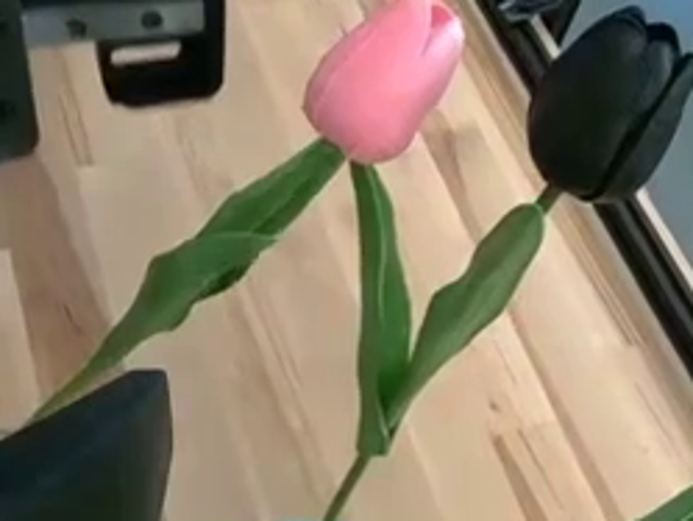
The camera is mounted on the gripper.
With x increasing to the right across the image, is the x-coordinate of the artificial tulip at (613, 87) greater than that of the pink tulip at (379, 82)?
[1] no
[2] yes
2
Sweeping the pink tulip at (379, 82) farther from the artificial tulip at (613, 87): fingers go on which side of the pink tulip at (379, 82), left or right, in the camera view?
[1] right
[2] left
1
